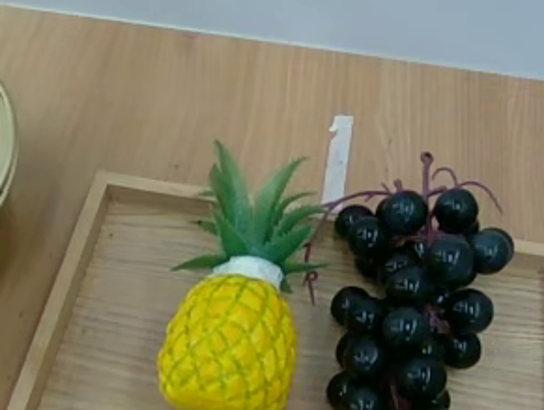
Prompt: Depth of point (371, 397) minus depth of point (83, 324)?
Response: -5.6 centimetres.

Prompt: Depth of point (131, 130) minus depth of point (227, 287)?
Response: 13.7 centimetres.

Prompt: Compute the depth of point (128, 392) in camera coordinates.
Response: 34.2 centimetres.

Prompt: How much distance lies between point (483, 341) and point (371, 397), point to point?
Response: 8.9 centimetres.

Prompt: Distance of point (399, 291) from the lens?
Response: 32.8 centimetres.

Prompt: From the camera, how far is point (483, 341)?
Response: 36.6 centimetres.

